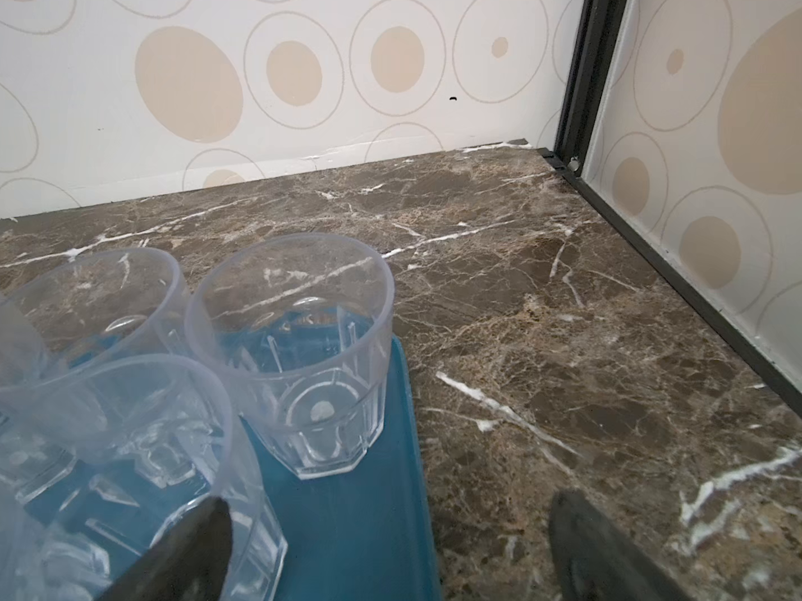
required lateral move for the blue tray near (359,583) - left
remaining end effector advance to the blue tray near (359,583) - 3.1 cm
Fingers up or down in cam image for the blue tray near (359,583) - down
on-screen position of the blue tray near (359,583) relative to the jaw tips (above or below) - below
